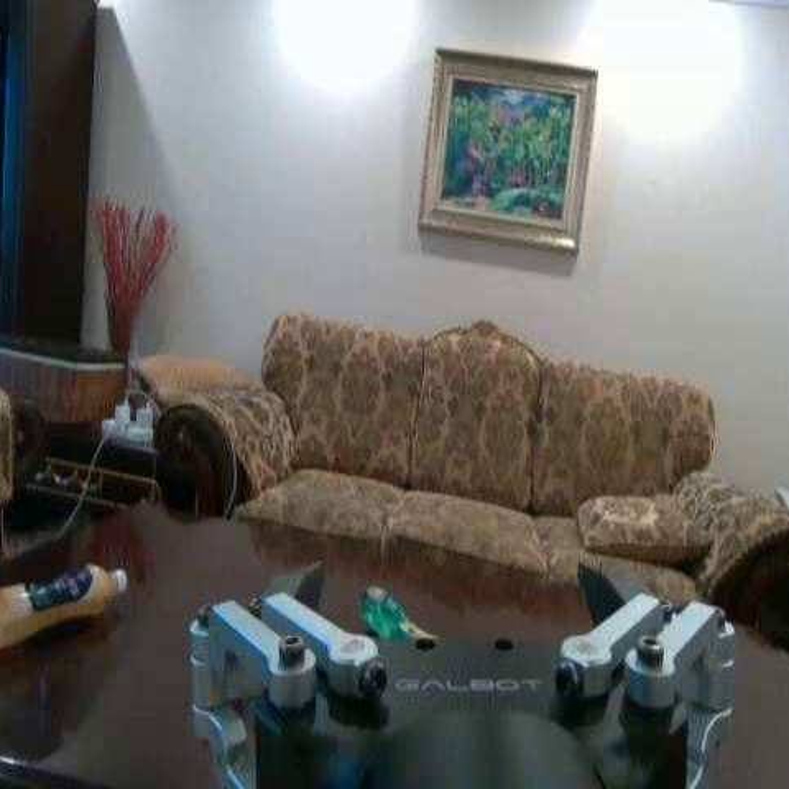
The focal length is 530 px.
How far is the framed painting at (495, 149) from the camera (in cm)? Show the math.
Real span ≈ 78.8 cm
Edge pixels: (427, 141), (587, 160)
Span in the image = √((587 − 427)² + (160 − 141)²) = 161 px
Distance = focal length × real span / span in the image = 530 × 78.8 / 161 = 259.4 cm
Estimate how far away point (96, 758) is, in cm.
65.1
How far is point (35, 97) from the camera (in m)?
2.489
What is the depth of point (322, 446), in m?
2.423
